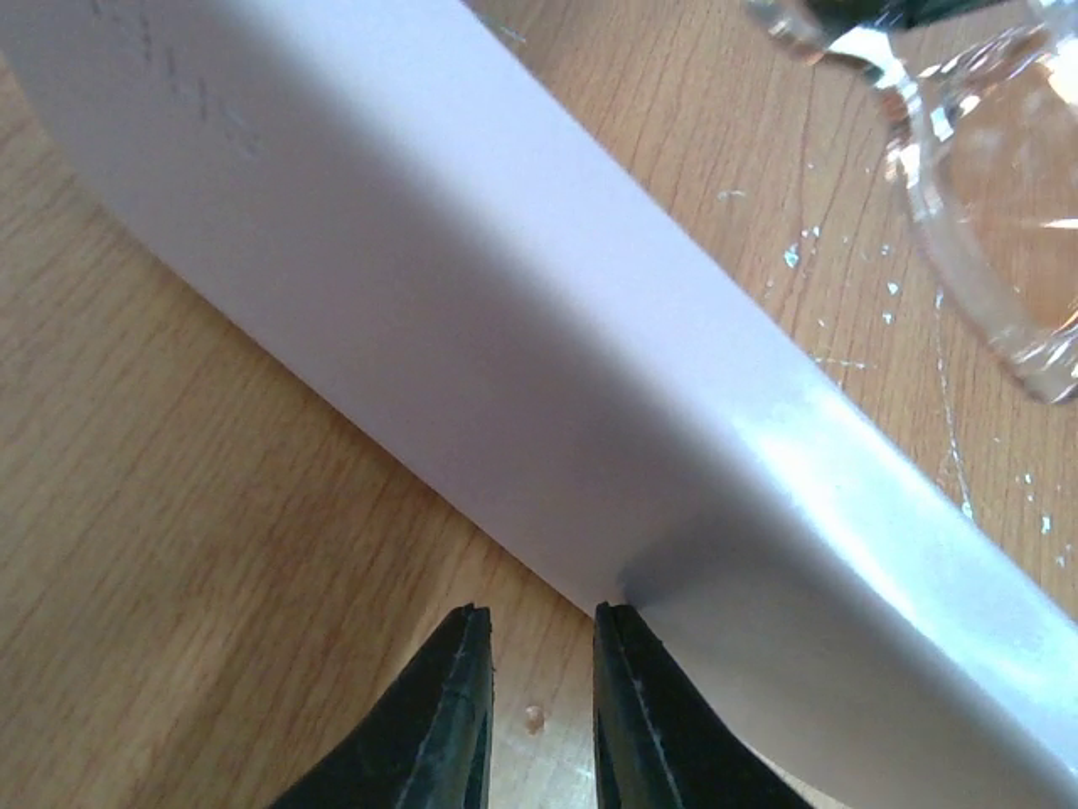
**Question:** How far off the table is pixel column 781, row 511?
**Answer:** 7.3 cm

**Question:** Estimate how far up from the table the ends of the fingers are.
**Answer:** 2.8 cm

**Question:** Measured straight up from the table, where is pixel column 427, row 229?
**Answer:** 6.8 cm

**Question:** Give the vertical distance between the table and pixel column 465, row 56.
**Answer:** 7.4 cm

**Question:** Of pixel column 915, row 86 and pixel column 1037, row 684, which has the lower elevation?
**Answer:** Pixel column 915, row 86

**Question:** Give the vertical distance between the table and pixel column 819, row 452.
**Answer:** 7.5 cm

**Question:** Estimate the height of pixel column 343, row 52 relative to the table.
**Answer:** 7.3 cm

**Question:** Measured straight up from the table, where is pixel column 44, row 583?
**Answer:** 0.0 cm

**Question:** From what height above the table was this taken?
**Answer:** 11.9 cm

